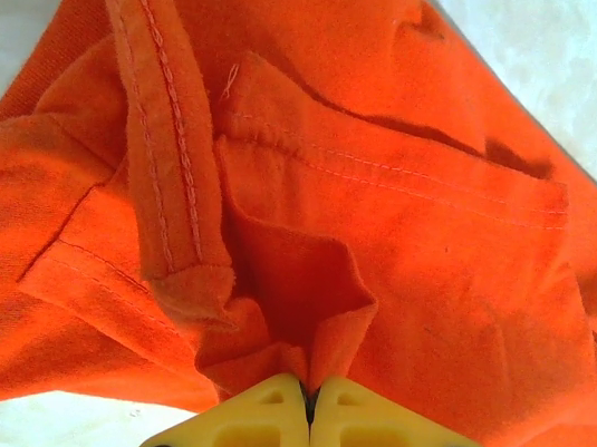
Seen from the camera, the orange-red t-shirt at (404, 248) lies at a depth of 16.5 centimeters.
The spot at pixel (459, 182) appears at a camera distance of 16.3 centimeters.
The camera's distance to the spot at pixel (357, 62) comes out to 13.9 centimeters.
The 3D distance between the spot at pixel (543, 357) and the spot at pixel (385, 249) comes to 8.5 centimeters.
